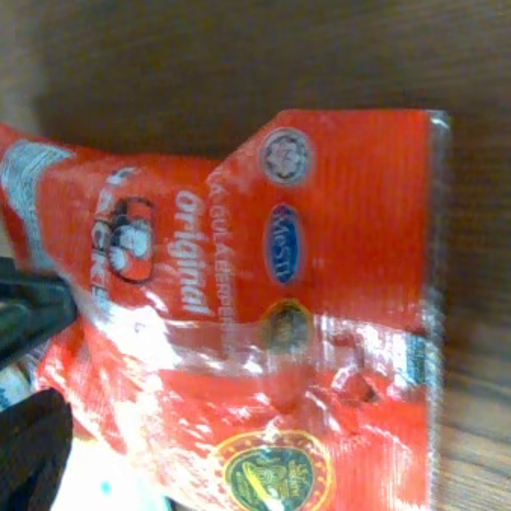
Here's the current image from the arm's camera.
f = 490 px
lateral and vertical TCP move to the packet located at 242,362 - Left 1.2 centimetres, up 0.4 centimetres
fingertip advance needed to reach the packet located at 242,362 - 1.1 centimetres
